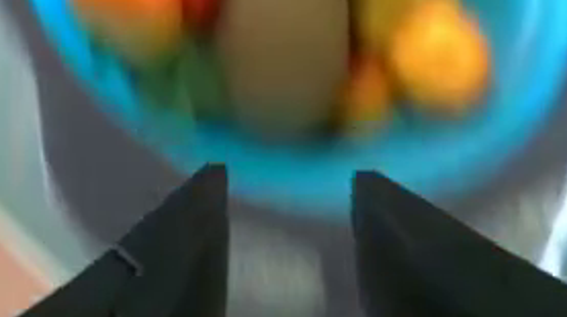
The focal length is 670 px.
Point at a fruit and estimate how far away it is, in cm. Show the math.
Position in the image: (437, 46)
Edges: (404, 22), (480, 99)
Apparent size = √((480 − 404)² + (99 − 22)²) = 108 px
Physical size ≈ 3.2 cm
Depth = focal length × physical size ÷ apparent size = 670 × 3.2 ÷ 108 = 19.9 cm
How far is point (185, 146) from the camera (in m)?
0.172
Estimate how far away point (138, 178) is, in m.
0.134
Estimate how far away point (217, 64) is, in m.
0.189
